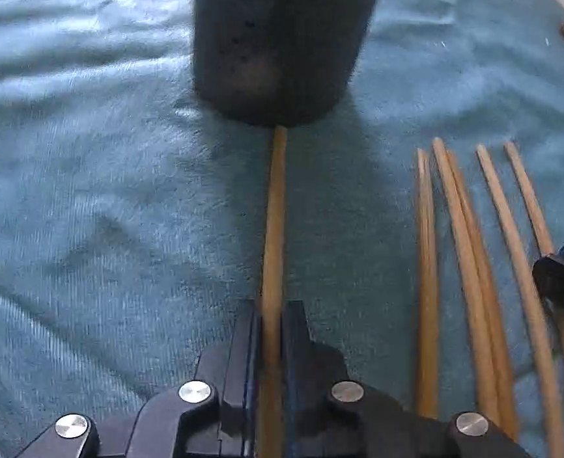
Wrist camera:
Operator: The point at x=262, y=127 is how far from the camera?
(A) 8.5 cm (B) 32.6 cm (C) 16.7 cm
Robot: C
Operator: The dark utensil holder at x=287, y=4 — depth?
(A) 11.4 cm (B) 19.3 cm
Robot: A
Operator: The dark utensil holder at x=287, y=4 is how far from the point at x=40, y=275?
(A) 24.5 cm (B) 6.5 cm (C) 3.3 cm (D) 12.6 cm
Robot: D
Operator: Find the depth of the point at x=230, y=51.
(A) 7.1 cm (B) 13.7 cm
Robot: B
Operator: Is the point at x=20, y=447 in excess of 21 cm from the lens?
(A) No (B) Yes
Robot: A
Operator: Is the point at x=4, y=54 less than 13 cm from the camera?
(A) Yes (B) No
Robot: B
